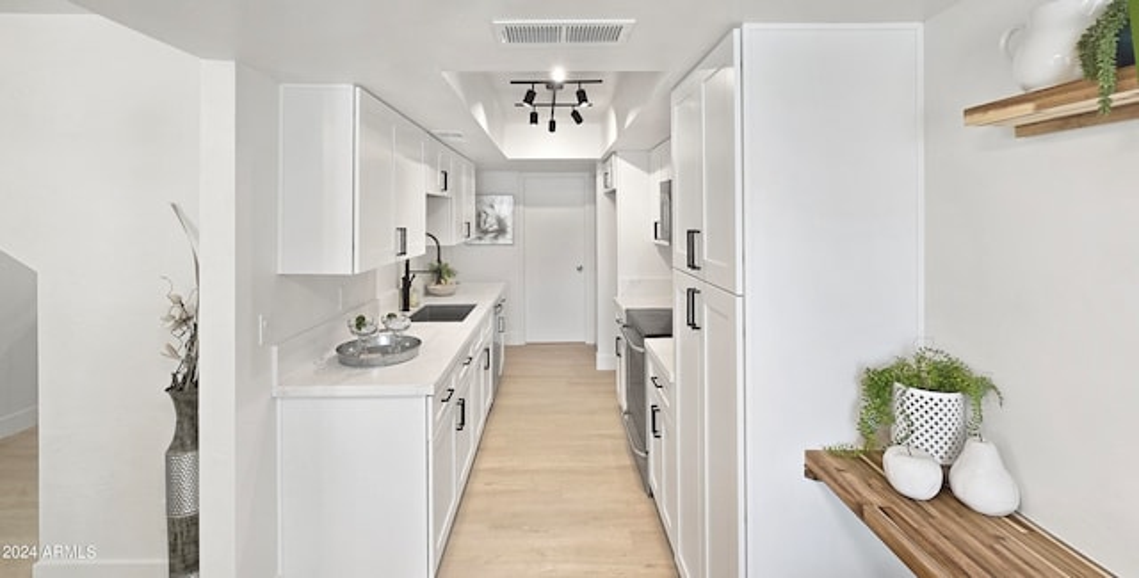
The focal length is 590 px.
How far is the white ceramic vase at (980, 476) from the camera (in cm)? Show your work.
Endpoints: (982, 438), (982, 514)
Real size ~ 17.3 cm
Apparent size = 514 - 438 = 76 px
Distance = focal length * real size / apparent size = 590 * 17.3 / 76 = 134.3 cm
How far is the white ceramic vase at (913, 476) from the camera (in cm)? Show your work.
Endpoints: (883, 472), (943, 472)
Real size ~ 14.6 cm
Apparent size = 943 - 883 = 60 px
Distance = focal length * real size / apparent size = 590 * 14.6 / 60 = 143.6 cm
